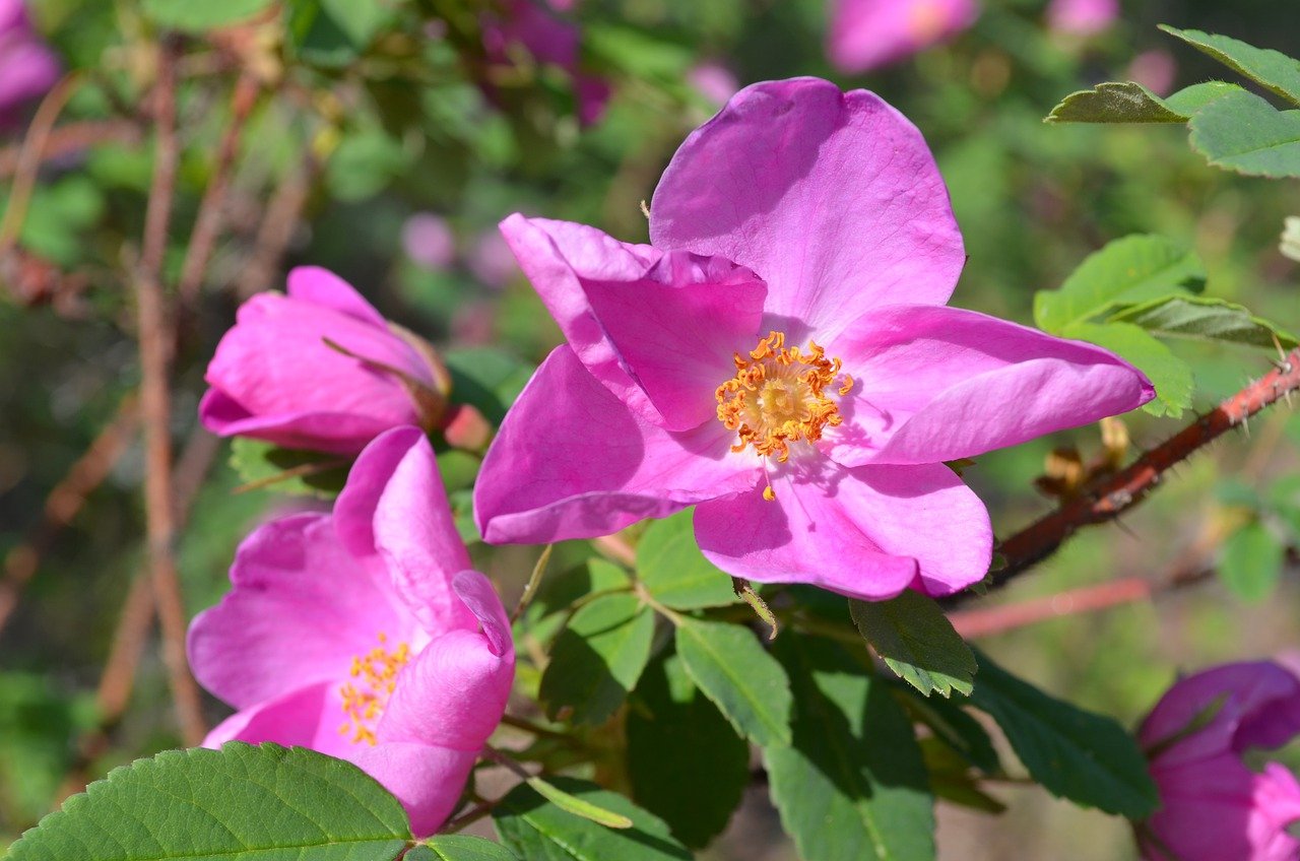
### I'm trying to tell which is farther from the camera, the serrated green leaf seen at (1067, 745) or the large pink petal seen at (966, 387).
serrated green leaf

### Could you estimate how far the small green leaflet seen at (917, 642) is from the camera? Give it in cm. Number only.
14.2

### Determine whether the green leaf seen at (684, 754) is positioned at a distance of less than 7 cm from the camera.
No.

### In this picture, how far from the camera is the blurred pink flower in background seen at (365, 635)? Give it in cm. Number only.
17.3

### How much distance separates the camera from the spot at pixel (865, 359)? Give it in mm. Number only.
163

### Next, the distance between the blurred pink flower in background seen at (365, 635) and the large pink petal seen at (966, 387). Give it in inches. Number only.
2.7

